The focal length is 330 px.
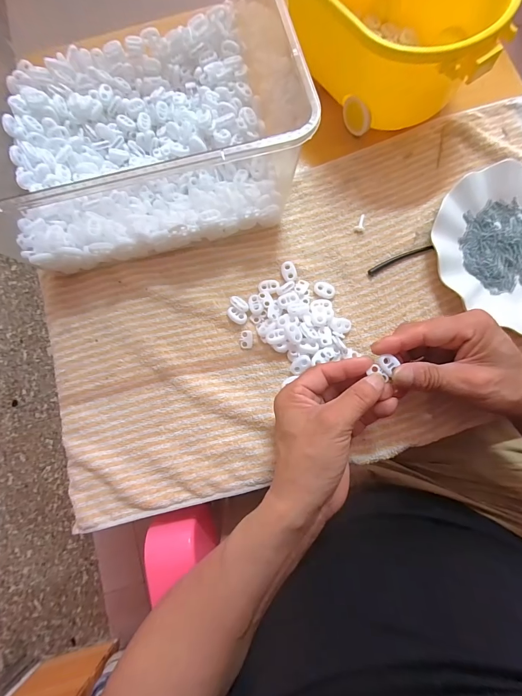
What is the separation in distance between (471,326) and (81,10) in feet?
6.320

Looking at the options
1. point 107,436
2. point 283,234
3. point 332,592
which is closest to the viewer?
point 332,592

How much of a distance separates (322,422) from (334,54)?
370 millimetres

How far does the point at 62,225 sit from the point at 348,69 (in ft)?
1.086

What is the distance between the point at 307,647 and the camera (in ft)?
0.798

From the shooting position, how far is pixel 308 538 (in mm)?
254

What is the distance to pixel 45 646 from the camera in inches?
28.71

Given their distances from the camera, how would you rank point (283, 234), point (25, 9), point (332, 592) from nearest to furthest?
point (332, 592) < point (283, 234) < point (25, 9)

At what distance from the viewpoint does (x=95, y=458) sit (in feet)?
1.058

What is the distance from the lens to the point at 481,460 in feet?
1.232

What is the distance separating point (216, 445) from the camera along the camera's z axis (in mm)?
324

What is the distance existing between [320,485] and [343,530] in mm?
111

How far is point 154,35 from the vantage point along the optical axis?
1.279 feet

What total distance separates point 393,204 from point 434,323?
17.9 centimetres

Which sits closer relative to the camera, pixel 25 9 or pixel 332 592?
pixel 332 592

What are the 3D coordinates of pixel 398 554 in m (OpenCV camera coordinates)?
(0.119, 0.178, 0.287)

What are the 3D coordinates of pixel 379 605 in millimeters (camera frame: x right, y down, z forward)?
(91, 198, 256)

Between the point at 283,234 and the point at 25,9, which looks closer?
the point at 283,234

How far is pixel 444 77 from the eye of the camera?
304mm

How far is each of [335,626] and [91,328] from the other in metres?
0.349

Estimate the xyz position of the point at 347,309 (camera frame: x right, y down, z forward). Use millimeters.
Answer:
(91, -40, 348)

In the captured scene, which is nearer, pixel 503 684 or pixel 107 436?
pixel 503 684

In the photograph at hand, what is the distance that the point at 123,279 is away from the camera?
0.369 m
